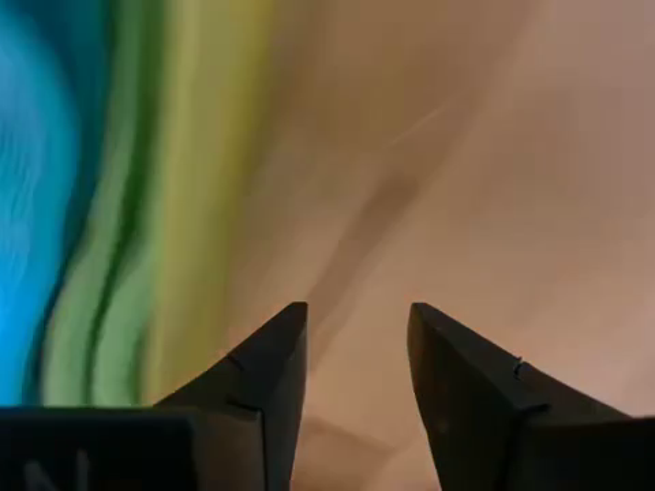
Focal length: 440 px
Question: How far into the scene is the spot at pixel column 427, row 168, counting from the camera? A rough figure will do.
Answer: It's about 5 inches away.

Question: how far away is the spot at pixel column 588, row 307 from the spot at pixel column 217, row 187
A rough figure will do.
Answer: That's roughly 5 inches.

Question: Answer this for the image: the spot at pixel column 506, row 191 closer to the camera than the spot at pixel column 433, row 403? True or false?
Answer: false

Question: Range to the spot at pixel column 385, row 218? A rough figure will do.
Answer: Around 5 inches.

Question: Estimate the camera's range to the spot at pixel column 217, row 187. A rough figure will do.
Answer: Roughly 5 inches from the viewpoint.

